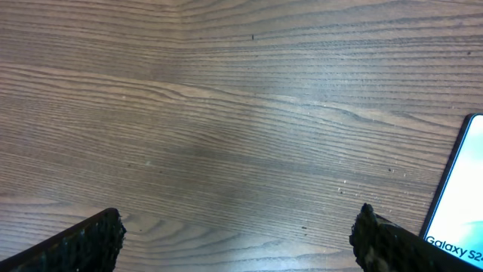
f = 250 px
Question: What about the phone located at column 451, row 230, within 0.7m of the jaw tips?
Answer: Yes

